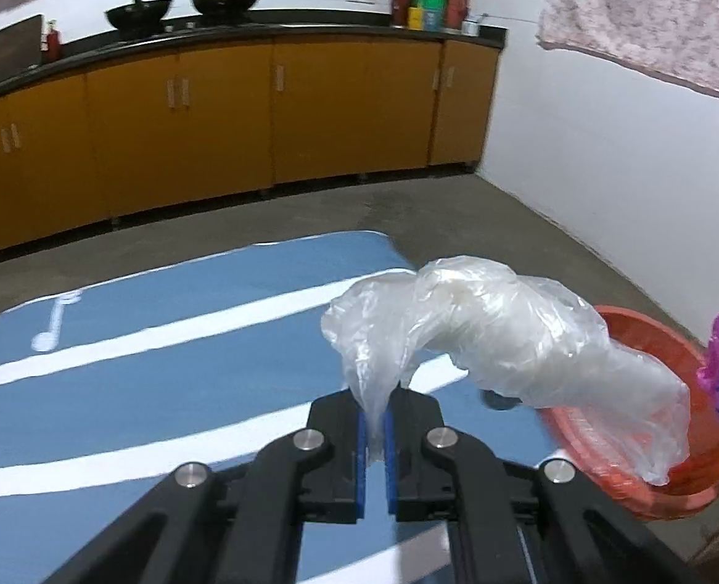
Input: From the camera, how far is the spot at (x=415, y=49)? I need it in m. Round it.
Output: 1.42 meters.
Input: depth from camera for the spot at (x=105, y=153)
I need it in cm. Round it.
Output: 116 centimeters.
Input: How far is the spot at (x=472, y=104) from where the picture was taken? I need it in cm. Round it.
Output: 171 centimeters.
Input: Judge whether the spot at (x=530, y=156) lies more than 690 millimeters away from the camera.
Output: Yes.
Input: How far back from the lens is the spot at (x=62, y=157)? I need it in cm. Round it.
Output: 108 centimeters.
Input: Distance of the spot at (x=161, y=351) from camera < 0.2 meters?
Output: No.
